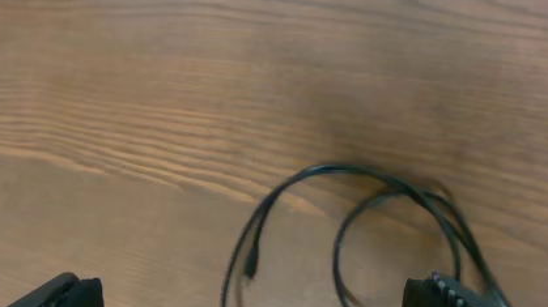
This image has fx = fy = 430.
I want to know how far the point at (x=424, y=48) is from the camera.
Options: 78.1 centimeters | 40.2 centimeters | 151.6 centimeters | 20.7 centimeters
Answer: 40.2 centimeters
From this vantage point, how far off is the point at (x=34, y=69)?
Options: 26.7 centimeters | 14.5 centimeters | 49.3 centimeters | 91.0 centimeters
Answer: 49.3 centimeters
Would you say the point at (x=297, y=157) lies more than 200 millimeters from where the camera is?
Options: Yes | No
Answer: Yes
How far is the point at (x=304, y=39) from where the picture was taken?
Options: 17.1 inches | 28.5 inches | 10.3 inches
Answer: 17.1 inches
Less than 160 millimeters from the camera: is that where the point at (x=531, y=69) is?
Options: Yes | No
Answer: No
